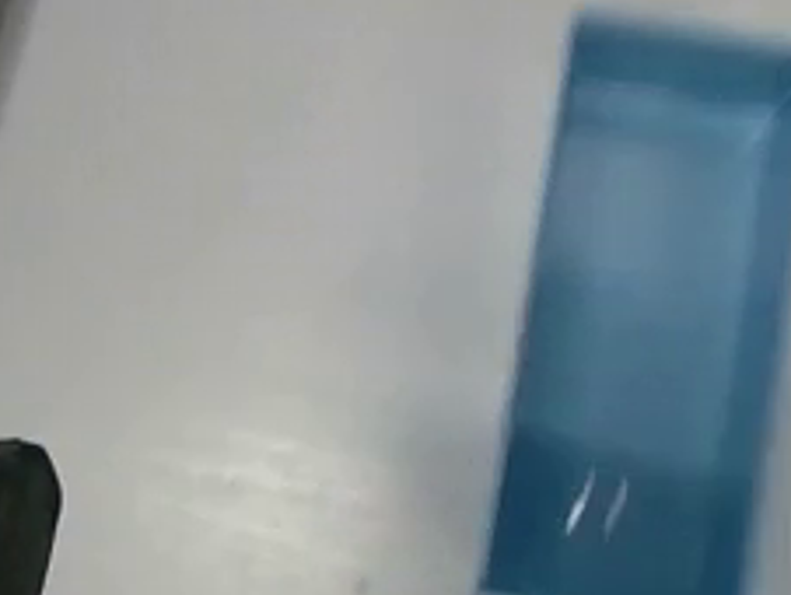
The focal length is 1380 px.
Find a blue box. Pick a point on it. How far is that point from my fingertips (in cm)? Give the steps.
Where the fingertips would meet: pixel (416, 485), depth ≈ 14.9 cm
Blue box: pixel (687, 127), depth ≈ 46.6 cm
Forward = object depth - fingertip depth = 46.6 - 14.9 = 31.7 cm
Right of the fingertips ≈ 7.9 cm
Down from the fingertips ≈ -8.6 cm
Total distance = sqrt(forward^2 + right^2 + down^2) = sqrt(31.7^2 + 7.9^2 + (-8.6)^2) = 33.8 cm
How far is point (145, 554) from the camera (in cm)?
45.0
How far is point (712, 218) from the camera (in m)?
0.46
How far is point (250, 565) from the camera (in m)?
0.45
